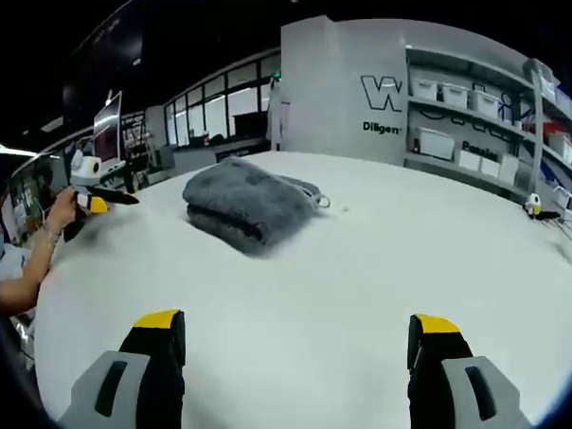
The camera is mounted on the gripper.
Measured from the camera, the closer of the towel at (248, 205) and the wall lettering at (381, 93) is the towel.
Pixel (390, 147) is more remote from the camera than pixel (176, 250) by 6 feet.
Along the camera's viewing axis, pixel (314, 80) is 7 feet out.
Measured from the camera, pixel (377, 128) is 7 feet away.
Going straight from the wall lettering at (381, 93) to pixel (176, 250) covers 9 feet.
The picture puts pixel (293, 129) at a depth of 9 feet.
